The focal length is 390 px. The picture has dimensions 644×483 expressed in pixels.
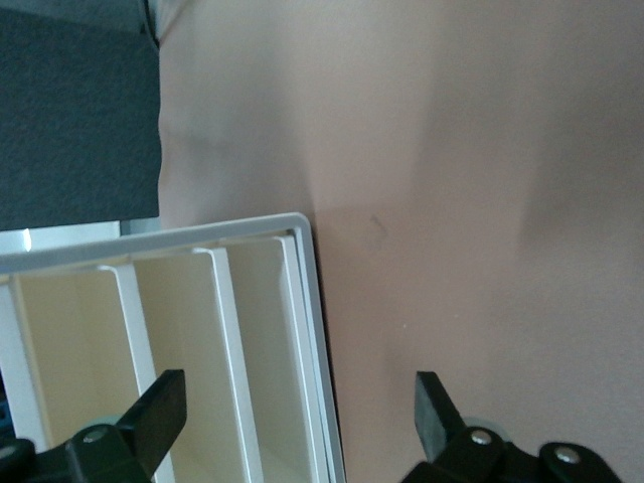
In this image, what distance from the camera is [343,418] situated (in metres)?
0.359

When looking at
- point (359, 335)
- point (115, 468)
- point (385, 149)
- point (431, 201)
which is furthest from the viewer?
point (359, 335)

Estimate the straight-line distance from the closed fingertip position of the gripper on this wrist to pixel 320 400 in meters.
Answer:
0.209

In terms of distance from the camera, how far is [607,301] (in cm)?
18.3

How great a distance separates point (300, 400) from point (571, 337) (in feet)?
0.816

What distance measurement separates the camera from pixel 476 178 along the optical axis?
22.6cm

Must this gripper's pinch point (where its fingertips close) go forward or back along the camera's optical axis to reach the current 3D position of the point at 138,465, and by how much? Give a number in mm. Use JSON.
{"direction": "back", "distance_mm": 76}

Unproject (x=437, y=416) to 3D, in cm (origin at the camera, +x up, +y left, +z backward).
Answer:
(-5.2, -3.4, -11.8)

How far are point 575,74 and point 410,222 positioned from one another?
0.123 meters

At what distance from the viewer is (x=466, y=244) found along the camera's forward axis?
0.237m

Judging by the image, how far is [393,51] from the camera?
10.13 inches

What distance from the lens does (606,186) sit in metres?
0.177

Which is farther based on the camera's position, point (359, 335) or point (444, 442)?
point (359, 335)

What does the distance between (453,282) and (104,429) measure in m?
0.201

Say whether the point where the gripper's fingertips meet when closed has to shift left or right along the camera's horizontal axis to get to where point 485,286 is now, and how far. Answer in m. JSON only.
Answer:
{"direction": "right", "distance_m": 0.105}

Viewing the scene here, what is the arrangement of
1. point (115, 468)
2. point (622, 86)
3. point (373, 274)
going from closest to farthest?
point (115, 468)
point (622, 86)
point (373, 274)

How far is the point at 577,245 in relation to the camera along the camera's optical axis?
189mm

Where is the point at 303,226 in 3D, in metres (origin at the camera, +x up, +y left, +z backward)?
(0.017, 0.019, -0.342)

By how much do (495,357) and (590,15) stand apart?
0.591ft

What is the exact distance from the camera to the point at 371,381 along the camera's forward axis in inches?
12.65

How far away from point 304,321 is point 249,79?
0.253 m

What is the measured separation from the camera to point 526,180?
0.668ft

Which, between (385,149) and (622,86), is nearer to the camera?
(622,86)

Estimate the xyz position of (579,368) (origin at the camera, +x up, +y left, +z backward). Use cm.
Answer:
(-6.2, -12.9, -19.6)

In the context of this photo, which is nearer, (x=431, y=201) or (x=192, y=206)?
(x=431, y=201)

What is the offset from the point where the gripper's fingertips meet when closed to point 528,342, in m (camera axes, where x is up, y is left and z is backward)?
(0.009, -0.123, -0.050)

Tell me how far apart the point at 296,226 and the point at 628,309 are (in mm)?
234
